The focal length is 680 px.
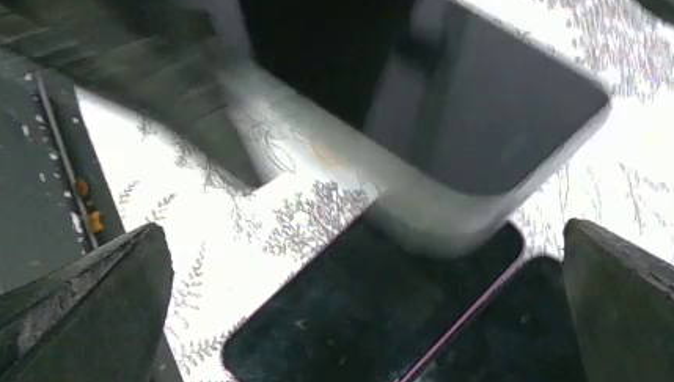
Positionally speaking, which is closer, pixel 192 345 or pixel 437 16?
pixel 437 16

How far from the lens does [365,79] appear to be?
0.499ft

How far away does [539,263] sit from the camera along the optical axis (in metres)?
0.328

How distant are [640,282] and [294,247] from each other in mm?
245

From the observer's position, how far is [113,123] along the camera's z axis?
36.0 centimetres

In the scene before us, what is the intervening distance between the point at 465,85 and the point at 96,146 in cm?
25.2

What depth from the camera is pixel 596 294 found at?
12.6 cm

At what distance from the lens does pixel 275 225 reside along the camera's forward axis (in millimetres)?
343

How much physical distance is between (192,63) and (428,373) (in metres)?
0.221

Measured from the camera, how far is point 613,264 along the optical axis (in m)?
0.118

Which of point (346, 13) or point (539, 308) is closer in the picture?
point (346, 13)

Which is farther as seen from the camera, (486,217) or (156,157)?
(156,157)

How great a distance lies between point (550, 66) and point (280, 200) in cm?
20.2

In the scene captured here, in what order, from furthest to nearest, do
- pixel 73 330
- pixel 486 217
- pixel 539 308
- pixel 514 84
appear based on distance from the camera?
pixel 539 308, pixel 514 84, pixel 486 217, pixel 73 330

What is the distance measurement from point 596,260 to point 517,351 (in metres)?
0.203

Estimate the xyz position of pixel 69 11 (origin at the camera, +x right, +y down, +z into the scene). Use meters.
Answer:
(-0.045, -0.030, 0.115)

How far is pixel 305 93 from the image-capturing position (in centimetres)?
14.7

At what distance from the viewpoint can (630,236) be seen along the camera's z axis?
341mm

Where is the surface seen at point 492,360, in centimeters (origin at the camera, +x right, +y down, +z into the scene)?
(7.2, 7.8, 31.5)

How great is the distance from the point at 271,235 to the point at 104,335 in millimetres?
227

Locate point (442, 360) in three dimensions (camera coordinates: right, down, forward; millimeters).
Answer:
(49, 78, 315)

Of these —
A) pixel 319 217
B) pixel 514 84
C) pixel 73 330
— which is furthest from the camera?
pixel 319 217

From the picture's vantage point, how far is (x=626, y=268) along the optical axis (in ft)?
0.365
